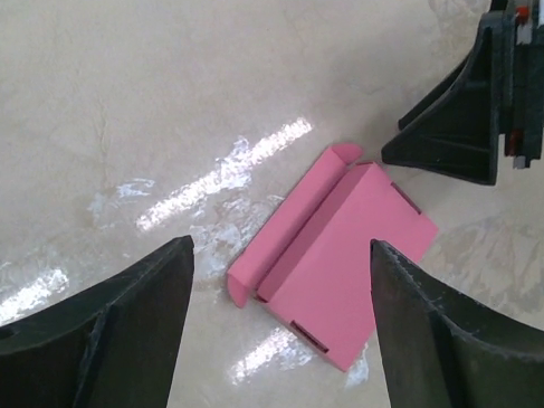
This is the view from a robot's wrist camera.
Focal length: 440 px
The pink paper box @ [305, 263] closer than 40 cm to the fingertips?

yes

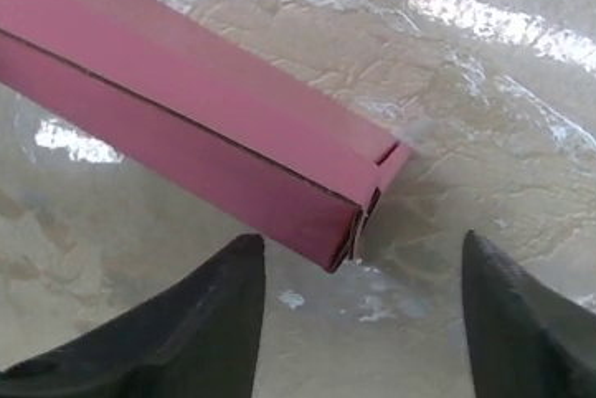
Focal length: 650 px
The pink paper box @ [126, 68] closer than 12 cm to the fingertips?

yes

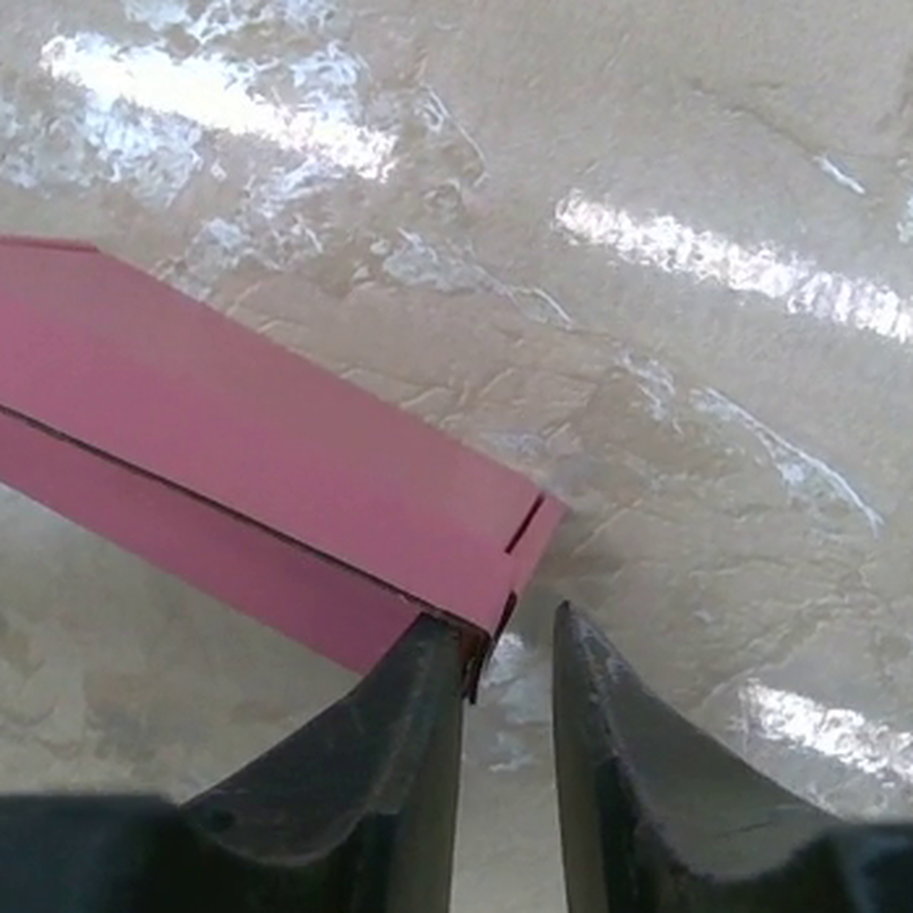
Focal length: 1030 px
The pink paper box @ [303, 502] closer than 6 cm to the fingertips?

yes

